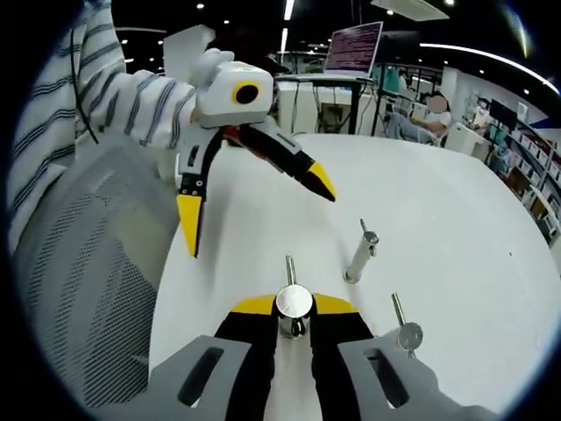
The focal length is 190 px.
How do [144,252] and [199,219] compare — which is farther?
[144,252]

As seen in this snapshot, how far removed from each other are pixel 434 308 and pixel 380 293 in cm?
7.1

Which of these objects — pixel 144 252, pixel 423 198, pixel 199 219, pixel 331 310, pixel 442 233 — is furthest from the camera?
pixel 423 198

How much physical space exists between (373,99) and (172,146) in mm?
1982

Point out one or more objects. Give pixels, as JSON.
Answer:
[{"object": "screen", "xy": [352, 46]}, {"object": "grey mesh chair", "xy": [88, 289]}]

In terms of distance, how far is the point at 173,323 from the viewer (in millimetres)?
127

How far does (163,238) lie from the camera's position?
0.207 m

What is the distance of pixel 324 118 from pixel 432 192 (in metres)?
2.088

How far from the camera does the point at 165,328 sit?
121 millimetres

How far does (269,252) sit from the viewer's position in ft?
0.642

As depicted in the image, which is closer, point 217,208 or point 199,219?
point 199,219

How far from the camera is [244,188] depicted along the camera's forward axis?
0.283 meters

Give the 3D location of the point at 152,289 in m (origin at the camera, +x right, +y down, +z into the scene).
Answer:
(-0.178, 0.099, 0.173)

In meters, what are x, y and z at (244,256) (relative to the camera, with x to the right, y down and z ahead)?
(-0.049, 0.047, 0.191)

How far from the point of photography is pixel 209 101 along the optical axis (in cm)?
13.4

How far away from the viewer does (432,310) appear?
13.2cm

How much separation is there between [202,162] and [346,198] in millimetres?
201

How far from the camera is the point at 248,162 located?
34.5 centimetres
